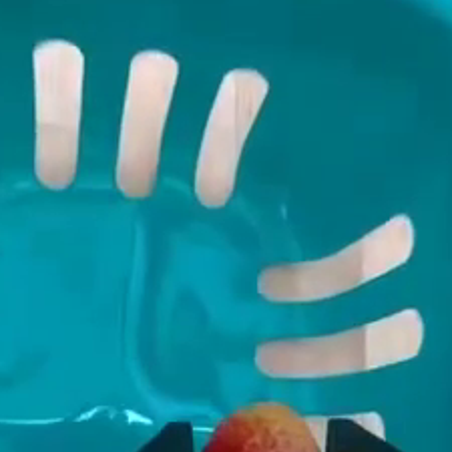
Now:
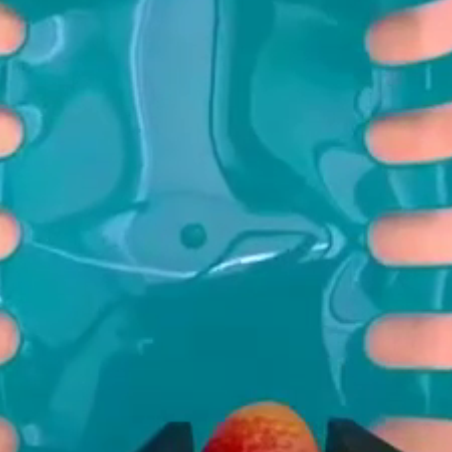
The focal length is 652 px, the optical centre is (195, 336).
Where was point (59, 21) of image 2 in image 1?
[14, 237]
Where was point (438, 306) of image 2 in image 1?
out of view
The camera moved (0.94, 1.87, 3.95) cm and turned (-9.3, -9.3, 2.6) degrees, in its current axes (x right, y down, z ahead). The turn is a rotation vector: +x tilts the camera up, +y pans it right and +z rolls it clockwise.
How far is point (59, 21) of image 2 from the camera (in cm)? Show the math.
In image 1: (14, 237)
Lens distortion: small
With the camera's turn undone = (14, 237) rotated by (9.3, 9.3, -2.6) degrees = (113, 136)
Parallax in y = 136 − 21 = 115 px
Pixels from centre = 136 − 336 = -200 px
Depth = (focal length × move down − pixels from centre × move ahead) ÷ parallax = (652 × 1.87 − (-200) × 3.95) ÷ 115 = (1219.24 − (-790)) ÷ 115 = 2009.24 ÷ 115 = 17.5 cm
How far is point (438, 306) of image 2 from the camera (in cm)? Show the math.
In image 1: out of view, so can't triangulate
Estimated depth ≈ 16.0 cm
